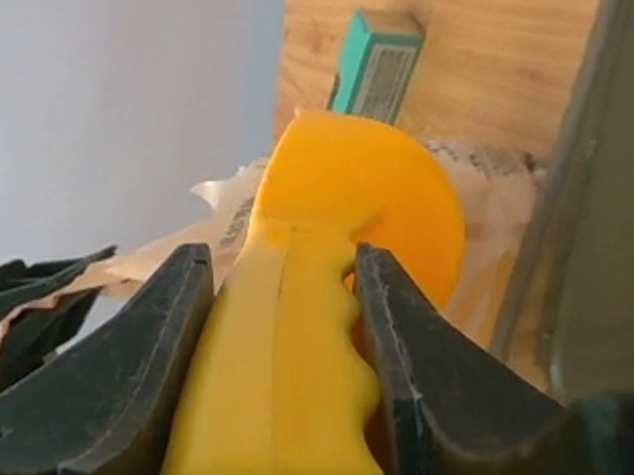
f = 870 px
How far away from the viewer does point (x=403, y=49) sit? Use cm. Point (x=403, y=49) sits about 68.4 centimeters away.
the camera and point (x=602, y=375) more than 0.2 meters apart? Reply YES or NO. YES.
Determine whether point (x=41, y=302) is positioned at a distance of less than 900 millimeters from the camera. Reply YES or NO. YES.
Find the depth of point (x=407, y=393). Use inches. Maybe 3.3 inches.
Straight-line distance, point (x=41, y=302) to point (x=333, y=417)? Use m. That's roughly 0.422 meters.
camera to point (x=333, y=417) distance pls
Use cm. I'd estimate 9.1 centimeters.
